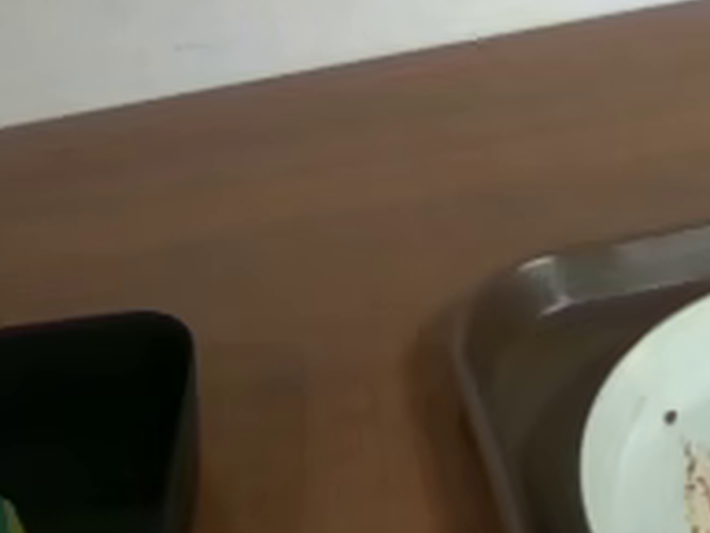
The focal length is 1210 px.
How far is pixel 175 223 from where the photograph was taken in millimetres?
498

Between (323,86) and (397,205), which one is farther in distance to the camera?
(323,86)

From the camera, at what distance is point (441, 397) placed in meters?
0.380

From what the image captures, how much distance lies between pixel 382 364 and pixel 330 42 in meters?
0.274

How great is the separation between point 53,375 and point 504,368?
0.142 metres

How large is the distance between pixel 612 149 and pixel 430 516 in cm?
21.2

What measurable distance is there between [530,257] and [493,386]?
0.172 feet

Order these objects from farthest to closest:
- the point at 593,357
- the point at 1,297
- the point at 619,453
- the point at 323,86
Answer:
the point at 323,86 > the point at 1,297 > the point at 593,357 > the point at 619,453

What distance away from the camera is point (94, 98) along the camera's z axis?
631 mm

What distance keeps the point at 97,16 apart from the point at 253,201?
170 millimetres

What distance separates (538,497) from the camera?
0.337 metres

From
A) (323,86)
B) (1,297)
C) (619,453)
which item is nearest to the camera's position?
(619,453)

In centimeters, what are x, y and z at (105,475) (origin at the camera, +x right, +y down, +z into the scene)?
(-7.8, 6.5, 36.9)

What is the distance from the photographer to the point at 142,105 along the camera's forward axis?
610 millimetres

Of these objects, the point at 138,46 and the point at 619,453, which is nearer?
the point at 619,453

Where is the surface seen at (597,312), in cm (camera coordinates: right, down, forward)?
(7.8, 1.5, 40.4)

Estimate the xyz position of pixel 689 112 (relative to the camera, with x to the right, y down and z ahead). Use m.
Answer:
(0.137, -0.064, 0.512)

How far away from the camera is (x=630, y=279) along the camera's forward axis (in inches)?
16.16

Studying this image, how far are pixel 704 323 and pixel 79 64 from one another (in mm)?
374

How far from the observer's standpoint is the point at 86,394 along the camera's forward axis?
37.4cm

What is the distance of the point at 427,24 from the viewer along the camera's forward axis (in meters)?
0.626

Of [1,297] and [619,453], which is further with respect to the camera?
[1,297]

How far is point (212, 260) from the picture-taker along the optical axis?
47.1 cm
